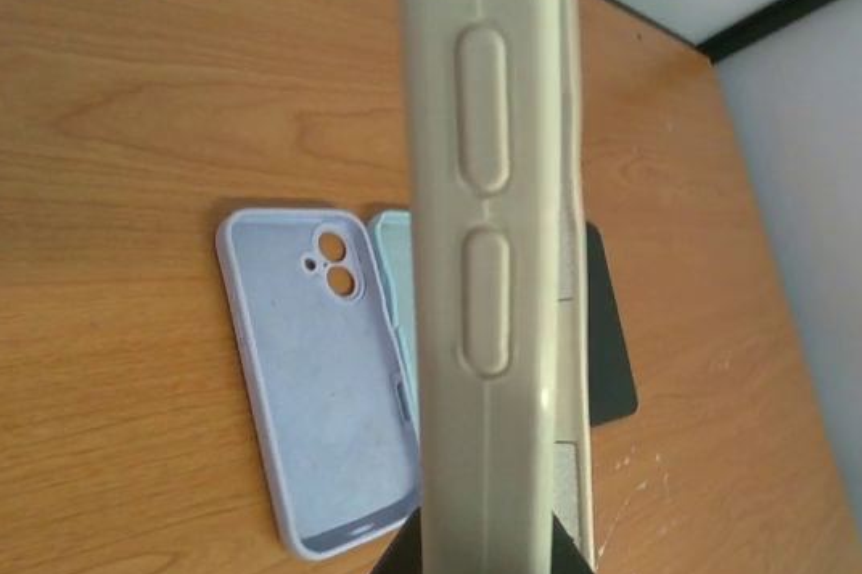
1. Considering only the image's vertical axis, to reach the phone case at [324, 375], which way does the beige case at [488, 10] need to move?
down
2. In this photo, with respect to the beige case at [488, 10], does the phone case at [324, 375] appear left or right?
left
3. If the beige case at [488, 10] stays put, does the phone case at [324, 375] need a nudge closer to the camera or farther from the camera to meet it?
closer
